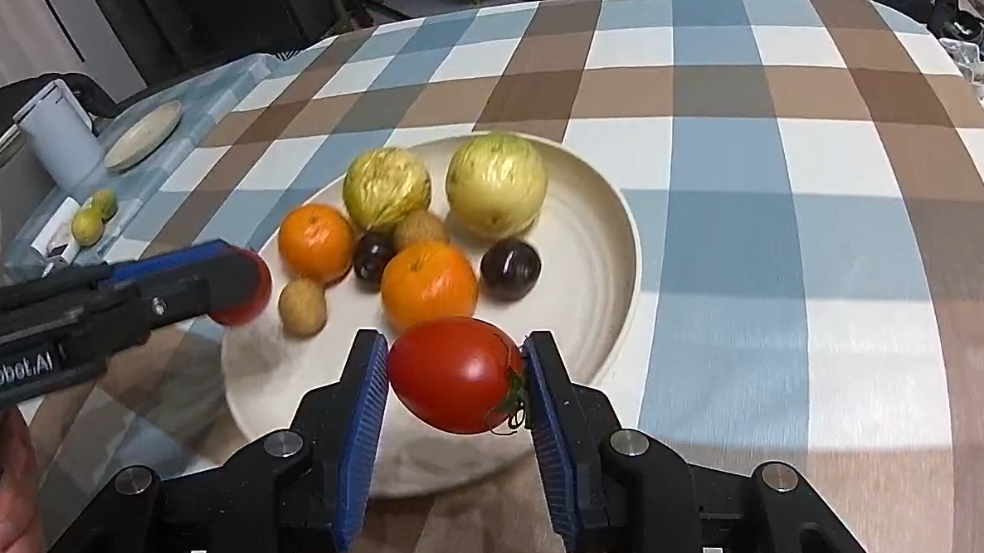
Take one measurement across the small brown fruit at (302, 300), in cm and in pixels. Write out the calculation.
True size: about 2.9 cm
Edge pixels: (302, 278), (302, 337)
Apparent size = 337 - 278 = 59 px
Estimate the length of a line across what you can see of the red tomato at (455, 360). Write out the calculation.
True size: about 2.7 cm
Edge pixels: (455, 317), (455, 433)
Apparent size = 433 - 317 = 116 px
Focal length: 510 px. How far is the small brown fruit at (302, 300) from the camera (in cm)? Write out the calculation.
Distance = focal length * true size / apparent size = 510 * 2.9 / 59 = 25.1 cm
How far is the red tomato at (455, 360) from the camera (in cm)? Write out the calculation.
Distance = focal length * true size / apparent size = 510 * 2.7 / 116 = 11.9 cm
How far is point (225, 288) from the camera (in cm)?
15.5
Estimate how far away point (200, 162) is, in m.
0.47
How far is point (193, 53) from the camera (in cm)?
249.3
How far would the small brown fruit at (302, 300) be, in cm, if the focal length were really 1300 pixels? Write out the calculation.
Distance = focal length * true size / apparent size = 1300 * 2.9 / 59 = 63.9 cm
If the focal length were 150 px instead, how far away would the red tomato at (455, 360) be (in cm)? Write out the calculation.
Distance = focal length * true size / apparent size = 150 * 2.7 / 116 = 3.5 cm
